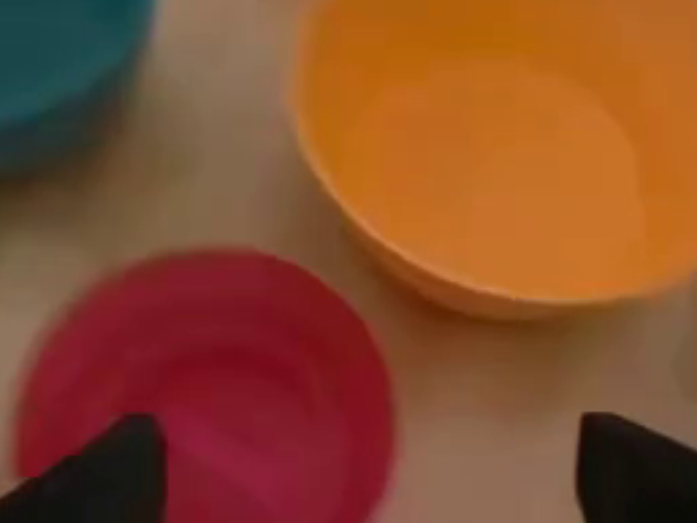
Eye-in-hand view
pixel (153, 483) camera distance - 9.3 cm.
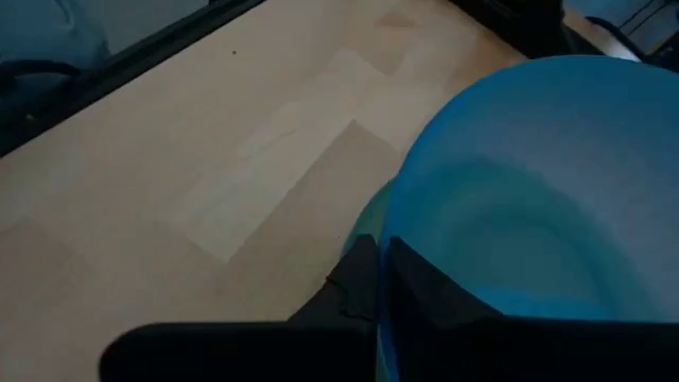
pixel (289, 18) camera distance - 28.0 cm.
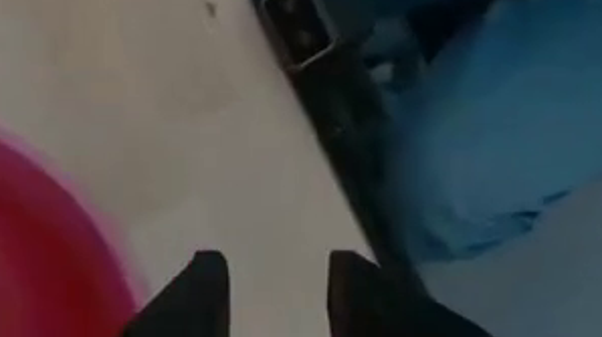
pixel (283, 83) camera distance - 35.7 cm.
